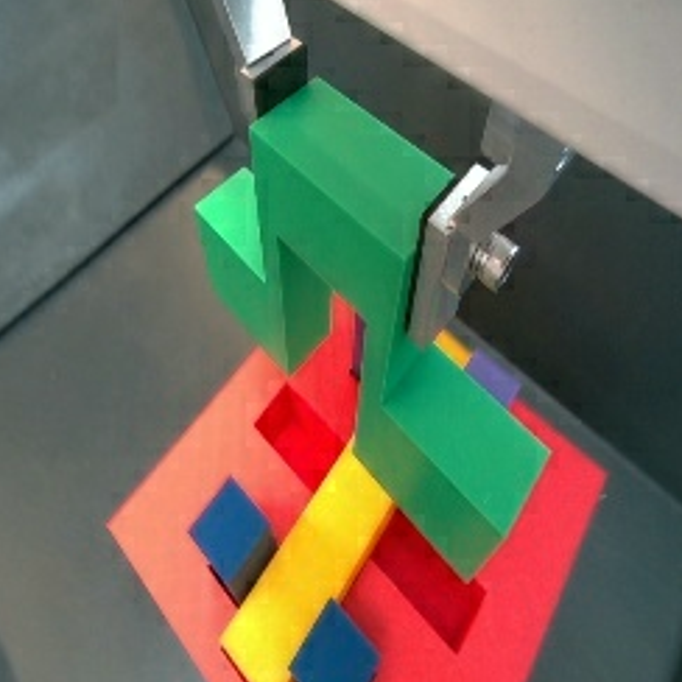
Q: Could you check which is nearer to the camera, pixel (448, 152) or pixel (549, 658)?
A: The nearer one is pixel (549, 658).
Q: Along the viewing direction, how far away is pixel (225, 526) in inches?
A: About 9 inches.
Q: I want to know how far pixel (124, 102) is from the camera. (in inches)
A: 18 inches.
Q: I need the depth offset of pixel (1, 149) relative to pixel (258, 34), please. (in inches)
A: Roughly 10 inches.
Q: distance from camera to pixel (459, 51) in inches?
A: About 3 inches from the camera.
